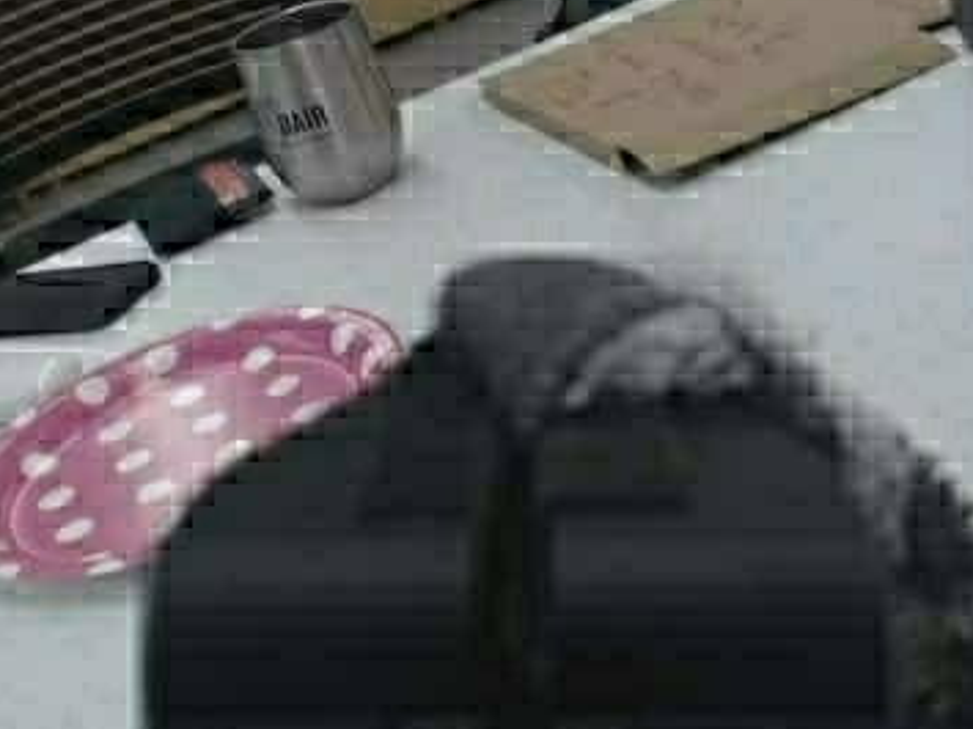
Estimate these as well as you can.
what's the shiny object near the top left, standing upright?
a metal cup
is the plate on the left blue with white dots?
No, the plate is pink with white dots.
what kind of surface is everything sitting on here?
a white tabletop
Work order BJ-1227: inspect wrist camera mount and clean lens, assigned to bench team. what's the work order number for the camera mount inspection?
The work order number is BJ-1227.
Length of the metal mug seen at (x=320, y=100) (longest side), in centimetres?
11.6 cm, roughly.
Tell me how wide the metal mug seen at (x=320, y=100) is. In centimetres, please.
It's about 7.7 cm across.
